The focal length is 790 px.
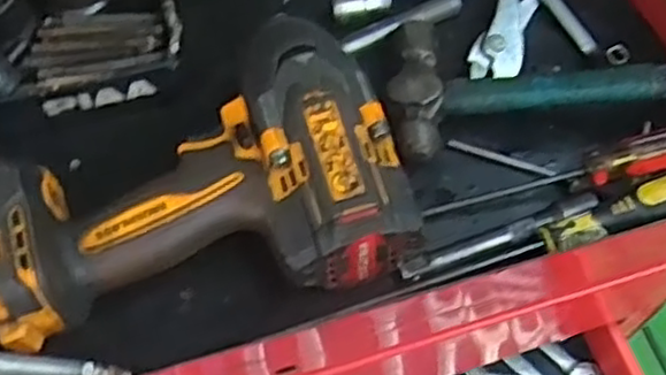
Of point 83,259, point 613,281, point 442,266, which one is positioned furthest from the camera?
point 613,281

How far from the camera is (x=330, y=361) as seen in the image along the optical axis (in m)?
0.665

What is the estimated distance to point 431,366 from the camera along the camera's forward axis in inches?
25.94

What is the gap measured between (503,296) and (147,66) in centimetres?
37.2

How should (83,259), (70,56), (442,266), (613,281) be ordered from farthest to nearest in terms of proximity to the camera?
(613,281), (70,56), (442,266), (83,259)

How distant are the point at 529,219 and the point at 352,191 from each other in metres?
0.117

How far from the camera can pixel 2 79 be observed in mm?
500

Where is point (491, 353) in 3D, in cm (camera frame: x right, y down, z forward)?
(13.5, 14.1, 66.1)

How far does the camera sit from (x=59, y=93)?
19.20 inches

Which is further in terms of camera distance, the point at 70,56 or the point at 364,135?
the point at 70,56

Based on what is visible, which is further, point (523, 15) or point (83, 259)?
point (523, 15)

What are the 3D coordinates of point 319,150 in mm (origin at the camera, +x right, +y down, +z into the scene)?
(-7, -20, 417)

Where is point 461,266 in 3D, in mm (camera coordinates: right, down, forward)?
(75, 45, 451)

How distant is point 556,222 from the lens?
43.6 cm

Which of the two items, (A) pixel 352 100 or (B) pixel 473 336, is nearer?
(A) pixel 352 100

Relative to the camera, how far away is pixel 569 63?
523 millimetres

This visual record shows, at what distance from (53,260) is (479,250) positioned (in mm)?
226

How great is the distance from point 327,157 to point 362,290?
0.087 m

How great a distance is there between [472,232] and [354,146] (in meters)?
0.097

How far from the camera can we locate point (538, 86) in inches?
18.38

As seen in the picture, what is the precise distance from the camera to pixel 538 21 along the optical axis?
0.538 m

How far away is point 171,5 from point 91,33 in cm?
6.0

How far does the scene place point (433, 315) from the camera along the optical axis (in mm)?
678
